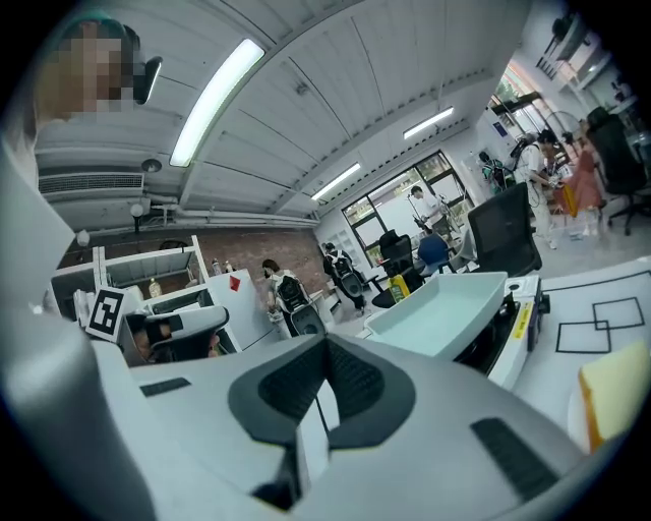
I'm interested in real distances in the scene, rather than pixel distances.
Euclidean distance the point at <366, 134> to the point at <194, 299> - 3.51m
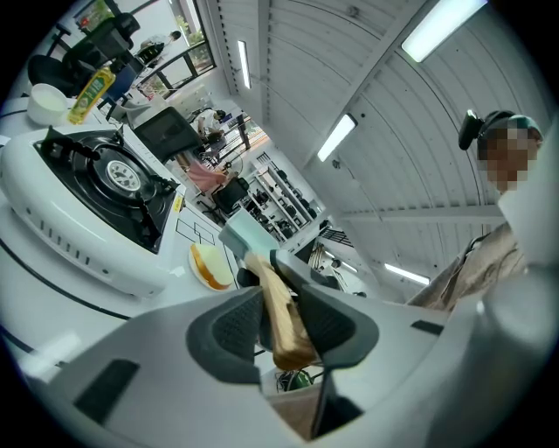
Euclidean distance the point at <350, 227> to the point at <319, 136> - 2.67m
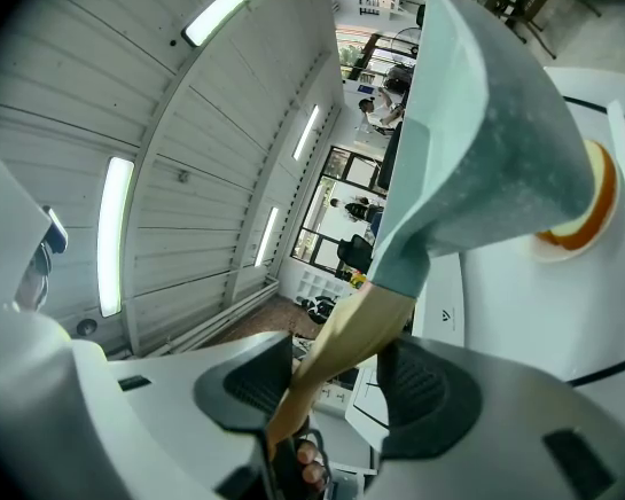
Euclidean distance the point at <256, 283> to the point at <193, 297> - 1.85m
